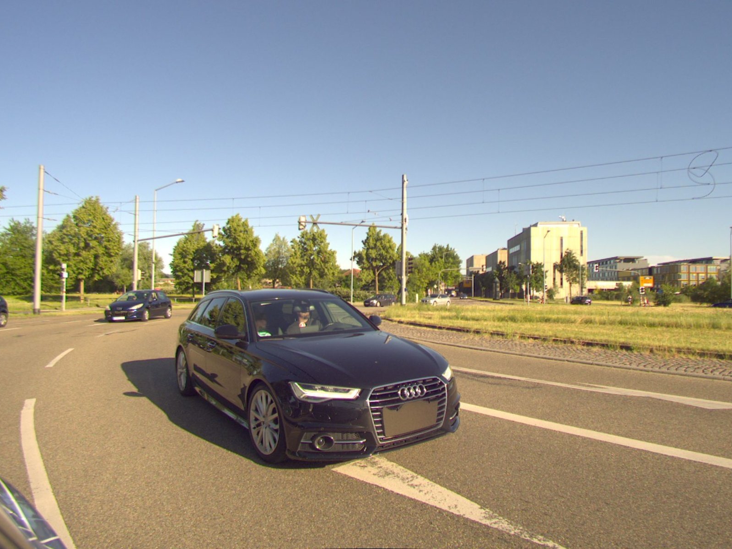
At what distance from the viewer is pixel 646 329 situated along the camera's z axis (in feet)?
45.4

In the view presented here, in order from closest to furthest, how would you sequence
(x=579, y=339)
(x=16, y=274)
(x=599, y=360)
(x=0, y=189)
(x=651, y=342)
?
(x=599, y=360) → (x=651, y=342) → (x=579, y=339) → (x=0, y=189) → (x=16, y=274)

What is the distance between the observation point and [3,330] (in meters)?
17.5

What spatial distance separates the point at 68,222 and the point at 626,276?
233ft

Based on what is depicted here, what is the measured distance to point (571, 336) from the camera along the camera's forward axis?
1125cm

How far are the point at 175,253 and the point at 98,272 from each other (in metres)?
9.04

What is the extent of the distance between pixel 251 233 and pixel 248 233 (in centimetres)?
30

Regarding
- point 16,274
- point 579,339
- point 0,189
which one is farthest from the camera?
point 16,274

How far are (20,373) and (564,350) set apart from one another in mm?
10447

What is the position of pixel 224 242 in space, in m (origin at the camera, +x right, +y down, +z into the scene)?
(-14.50, -3.25, 47.03)

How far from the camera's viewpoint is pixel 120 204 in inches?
1153

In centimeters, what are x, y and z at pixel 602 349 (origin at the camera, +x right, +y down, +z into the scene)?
(521, 161, 994)

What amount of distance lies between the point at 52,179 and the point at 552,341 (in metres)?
30.0

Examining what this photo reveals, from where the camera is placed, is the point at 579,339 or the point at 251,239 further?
the point at 251,239

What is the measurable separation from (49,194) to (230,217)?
20.6 metres

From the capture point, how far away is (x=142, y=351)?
1079 centimetres

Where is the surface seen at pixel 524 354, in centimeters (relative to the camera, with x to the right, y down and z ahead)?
(338, 165, 968)

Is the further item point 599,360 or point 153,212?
point 153,212

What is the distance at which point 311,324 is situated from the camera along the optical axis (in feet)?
21.8

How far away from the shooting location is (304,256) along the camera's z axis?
2274 inches

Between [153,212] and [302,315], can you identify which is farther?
[153,212]

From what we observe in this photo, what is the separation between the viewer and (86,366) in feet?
29.0

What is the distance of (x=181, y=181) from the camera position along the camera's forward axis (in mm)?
36998
